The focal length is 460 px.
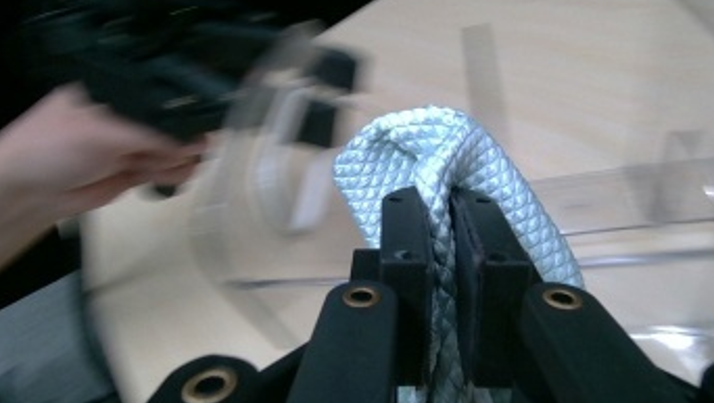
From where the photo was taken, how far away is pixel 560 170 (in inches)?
11.36

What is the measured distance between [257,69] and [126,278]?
20.4 cm

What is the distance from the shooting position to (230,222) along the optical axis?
36.3 cm

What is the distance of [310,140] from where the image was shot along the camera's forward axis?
0.21m

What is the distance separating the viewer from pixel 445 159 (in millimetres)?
98

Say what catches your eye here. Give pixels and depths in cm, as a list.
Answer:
- cloth [433, 163]: 9.9 cm

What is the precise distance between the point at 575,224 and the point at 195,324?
0.801ft

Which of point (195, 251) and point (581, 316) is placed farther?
point (195, 251)

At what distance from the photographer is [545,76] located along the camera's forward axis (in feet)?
1.18

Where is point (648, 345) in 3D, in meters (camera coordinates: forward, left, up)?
(0.201, -0.135, -0.067)

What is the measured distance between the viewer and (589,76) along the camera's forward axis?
0.34 m

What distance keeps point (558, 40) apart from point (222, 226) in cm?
33.0

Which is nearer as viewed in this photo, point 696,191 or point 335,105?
point 335,105

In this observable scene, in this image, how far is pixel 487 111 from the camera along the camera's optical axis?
1.163ft

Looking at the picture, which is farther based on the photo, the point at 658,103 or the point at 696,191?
the point at 658,103

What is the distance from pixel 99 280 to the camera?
0.36 m

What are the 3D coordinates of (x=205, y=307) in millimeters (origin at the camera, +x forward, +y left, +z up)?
(309, 99, -70)

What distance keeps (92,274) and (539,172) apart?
1.137ft
